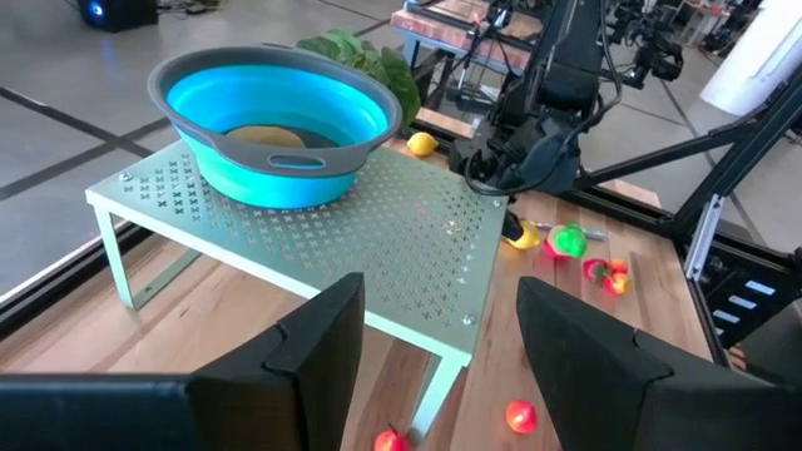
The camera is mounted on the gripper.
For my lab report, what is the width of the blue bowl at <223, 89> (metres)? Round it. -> Around 0.17 metres, I'd say.
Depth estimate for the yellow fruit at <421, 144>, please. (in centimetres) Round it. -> 76 centimetres or so.
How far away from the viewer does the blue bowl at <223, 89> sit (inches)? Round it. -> About 15 inches from the camera.
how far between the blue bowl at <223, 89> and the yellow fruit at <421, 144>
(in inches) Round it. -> About 17 inches apart.
